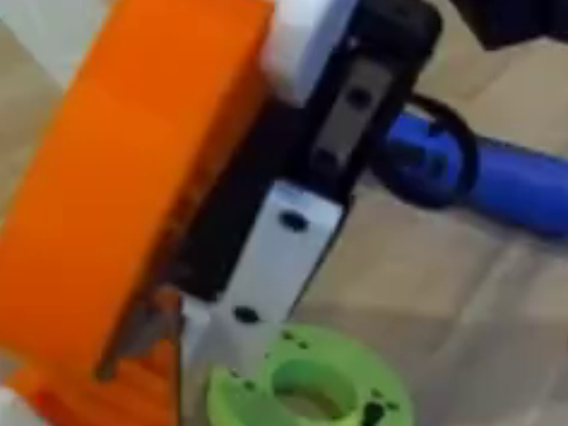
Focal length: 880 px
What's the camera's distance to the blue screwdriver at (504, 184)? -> 21.7 inches
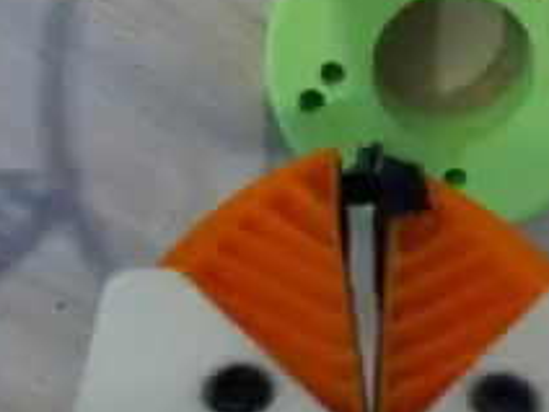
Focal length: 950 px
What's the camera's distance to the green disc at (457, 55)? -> 9.1 inches
